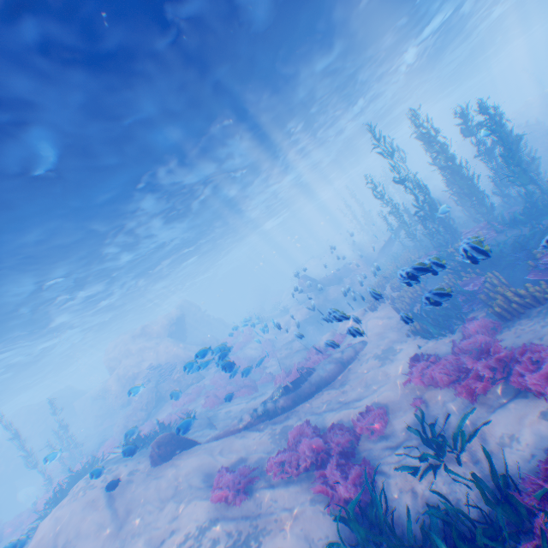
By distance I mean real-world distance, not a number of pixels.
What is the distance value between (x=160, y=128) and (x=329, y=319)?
9911 mm

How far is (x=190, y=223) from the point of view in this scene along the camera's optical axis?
22703mm

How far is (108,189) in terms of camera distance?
478 inches

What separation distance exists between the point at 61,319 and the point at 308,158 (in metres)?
27.1

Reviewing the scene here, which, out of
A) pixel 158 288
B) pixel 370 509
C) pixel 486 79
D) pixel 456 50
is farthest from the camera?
pixel 486 79

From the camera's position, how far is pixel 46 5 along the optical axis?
568 cm

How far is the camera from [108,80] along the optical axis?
785cm

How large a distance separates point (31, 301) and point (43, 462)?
29269mm

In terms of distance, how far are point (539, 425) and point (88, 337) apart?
1705 inches

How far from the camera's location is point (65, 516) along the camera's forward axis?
32.2 ft

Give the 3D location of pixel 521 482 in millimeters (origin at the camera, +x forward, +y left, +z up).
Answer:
(4297, -3887, -3270)

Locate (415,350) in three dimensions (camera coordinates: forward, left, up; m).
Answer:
(10.42, -5.39, -2.91)

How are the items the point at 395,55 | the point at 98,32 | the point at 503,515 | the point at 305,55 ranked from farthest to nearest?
the point at 395,55
the point at 305,55
the point at 98,32
the point at 503,515

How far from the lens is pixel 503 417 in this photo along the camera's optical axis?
5.75m

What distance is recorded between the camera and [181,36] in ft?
26.6

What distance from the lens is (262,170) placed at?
22484 millimetres

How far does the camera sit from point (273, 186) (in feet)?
94.1

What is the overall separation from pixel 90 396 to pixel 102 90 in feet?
131

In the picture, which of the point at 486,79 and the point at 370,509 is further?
the point at 486,79

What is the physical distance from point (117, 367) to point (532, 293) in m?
33.9

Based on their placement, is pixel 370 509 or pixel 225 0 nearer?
pixel 370 509

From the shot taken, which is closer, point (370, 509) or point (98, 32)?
point (370, 509)

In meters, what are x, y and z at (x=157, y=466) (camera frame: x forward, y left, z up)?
(10.75, 4.55, -7.54)
